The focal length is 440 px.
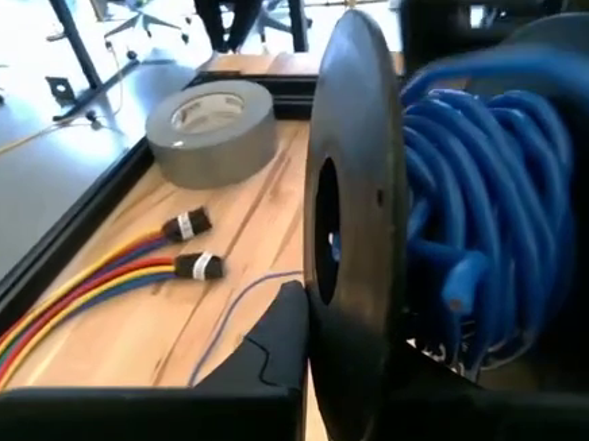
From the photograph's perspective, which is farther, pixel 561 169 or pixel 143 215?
pixel 143 215

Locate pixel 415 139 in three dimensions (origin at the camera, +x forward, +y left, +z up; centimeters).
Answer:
(8.7, -2.3, 1.6)

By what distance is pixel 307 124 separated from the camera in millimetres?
506

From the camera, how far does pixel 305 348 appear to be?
72mm

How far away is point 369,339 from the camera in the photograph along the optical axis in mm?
63

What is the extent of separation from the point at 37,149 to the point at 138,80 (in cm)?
85.1

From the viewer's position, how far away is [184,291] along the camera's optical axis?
342 mm

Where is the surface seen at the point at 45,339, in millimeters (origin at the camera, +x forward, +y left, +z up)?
(322, 195, -93)

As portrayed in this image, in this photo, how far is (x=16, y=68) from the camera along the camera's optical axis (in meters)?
3.31

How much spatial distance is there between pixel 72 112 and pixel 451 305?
2884mm

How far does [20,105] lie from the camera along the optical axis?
2.77 m

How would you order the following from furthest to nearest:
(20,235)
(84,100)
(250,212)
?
(84,100), (20,235), (250,212)

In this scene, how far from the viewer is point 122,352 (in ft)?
1.00

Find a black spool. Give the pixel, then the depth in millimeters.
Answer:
(353, 216), 76 millimeters

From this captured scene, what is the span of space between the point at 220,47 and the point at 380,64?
276.7 cm

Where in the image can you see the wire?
(230, 310)

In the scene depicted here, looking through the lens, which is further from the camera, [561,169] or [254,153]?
[254,153]

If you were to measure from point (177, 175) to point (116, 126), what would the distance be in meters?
2.16

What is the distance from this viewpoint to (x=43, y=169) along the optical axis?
210.0 cm
